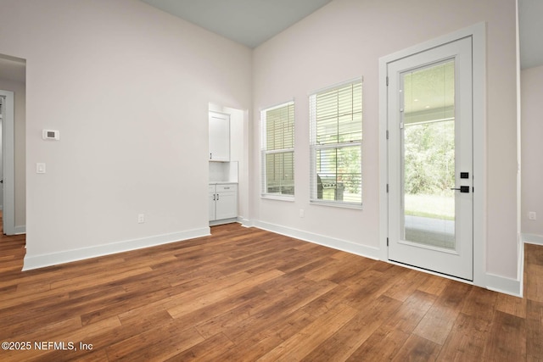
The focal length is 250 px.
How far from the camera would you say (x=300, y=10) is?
12.6ft

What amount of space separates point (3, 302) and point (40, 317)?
0.57 m

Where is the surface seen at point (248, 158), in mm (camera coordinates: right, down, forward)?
(-475, -449, 5047)

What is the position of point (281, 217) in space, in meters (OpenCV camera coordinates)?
(0.18, 0.67, 4.53)

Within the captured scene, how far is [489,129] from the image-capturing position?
2.33 meters

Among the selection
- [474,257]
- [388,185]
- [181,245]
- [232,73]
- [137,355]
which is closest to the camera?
[137,355]

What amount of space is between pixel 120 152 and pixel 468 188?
4.25 meters

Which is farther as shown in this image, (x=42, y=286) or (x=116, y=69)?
(x=116, y=69)

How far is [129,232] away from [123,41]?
273 cm

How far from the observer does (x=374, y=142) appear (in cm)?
315

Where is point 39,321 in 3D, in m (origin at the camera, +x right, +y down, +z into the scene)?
(-1.72, 1.05, 1.84)

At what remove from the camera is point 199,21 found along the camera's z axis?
4145 millimetres

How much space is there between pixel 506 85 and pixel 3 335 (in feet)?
14.5

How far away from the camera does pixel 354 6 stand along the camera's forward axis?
3.36 meters

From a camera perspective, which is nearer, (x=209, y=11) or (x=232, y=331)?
(x=232, y=331)

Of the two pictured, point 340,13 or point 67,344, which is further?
point 340,13

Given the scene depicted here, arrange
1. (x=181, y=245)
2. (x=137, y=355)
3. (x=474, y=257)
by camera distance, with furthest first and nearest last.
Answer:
(x=181, y=245), (x=474, y=257), (x=137, y=355)

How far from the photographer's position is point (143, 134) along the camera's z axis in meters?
3.71

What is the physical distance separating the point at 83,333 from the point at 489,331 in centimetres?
279

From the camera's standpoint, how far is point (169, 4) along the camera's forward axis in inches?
147

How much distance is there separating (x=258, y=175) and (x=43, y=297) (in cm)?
352

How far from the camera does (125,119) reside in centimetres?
354

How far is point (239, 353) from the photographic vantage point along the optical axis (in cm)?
150
